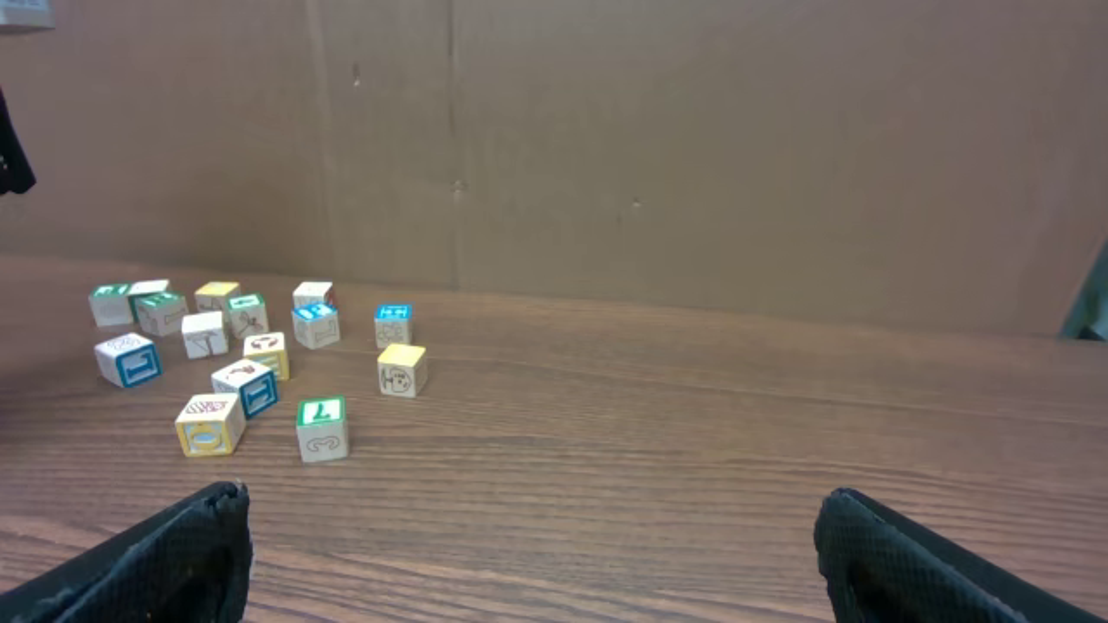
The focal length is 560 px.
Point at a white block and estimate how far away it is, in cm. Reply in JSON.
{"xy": [321, 417], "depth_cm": 36.9}
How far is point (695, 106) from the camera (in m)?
0.54
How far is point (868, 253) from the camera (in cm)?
58.3
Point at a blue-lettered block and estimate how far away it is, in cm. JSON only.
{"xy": [128, 362], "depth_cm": 43.7}
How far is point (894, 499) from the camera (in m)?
0.37
